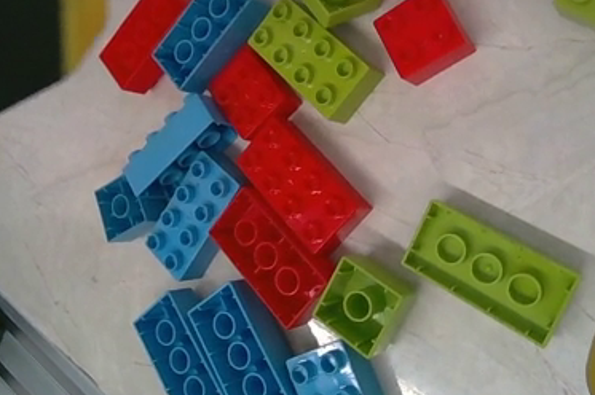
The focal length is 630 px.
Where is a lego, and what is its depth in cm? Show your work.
Position in the image: (289, 179)
Edges: (254, 136), (346, 235)
Size in the image = √((346 − 254)² + (235 − 136)²) = 135 px
True size ≈ 6.7 cm
Distance from the camera = focal length × true size / size in the image = 630 × 6.7 / 135 = 31.3 cm
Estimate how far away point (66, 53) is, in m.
0.230
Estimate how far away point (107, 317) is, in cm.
37.5
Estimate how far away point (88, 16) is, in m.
0.238
